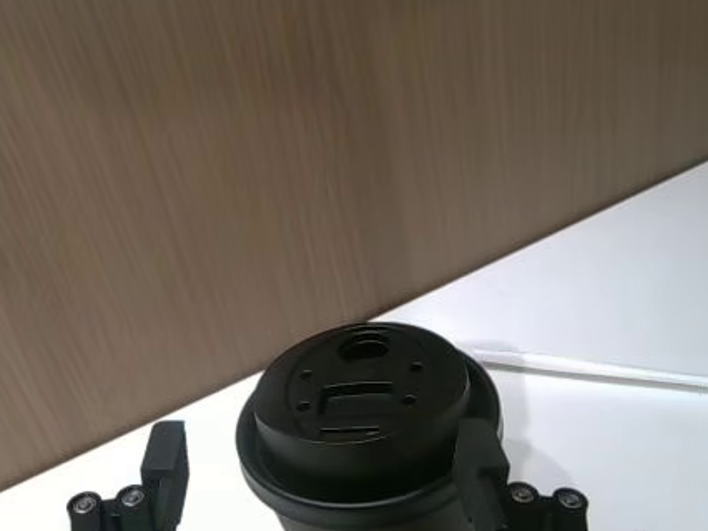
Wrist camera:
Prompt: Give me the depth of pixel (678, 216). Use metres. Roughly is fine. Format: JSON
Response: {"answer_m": 0.51}

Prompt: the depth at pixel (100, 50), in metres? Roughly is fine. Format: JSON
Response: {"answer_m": 0.31}

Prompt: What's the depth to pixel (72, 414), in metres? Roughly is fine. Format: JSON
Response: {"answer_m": 0.36}

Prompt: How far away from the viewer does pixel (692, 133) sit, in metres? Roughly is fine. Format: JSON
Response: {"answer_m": 0.56}

